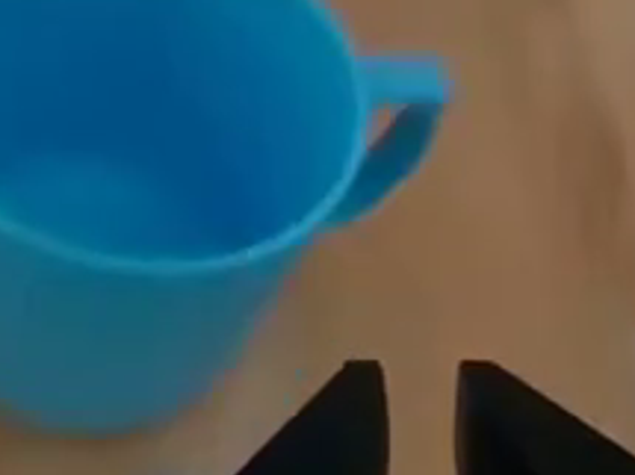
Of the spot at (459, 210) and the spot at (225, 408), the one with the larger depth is the spot at (459, 210).
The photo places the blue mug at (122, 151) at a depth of ten inches.
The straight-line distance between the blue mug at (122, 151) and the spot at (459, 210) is five inches.
